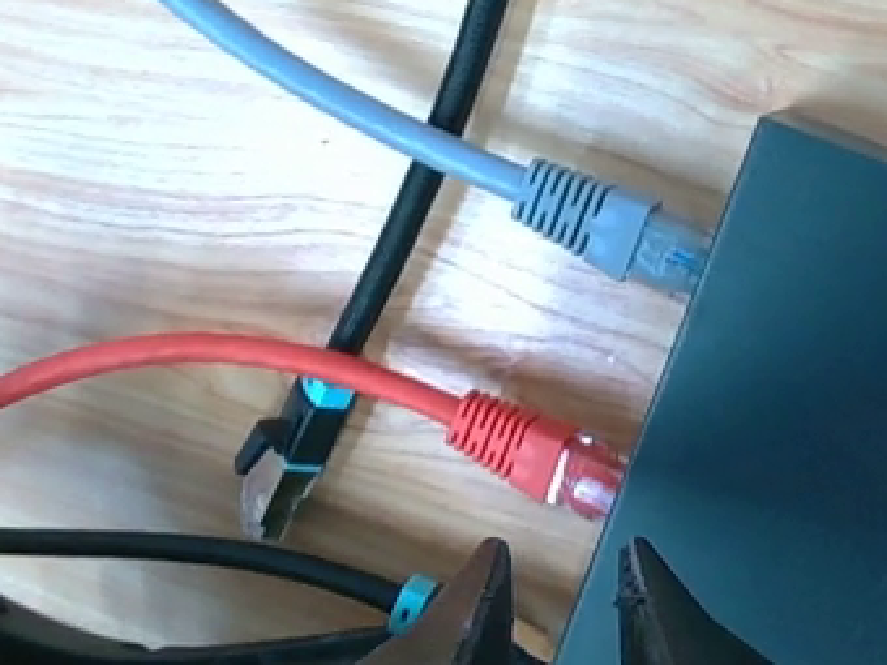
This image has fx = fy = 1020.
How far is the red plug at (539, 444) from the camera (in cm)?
18.1
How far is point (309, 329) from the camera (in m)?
0.208
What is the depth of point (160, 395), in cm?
22.7
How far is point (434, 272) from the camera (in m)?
0.194
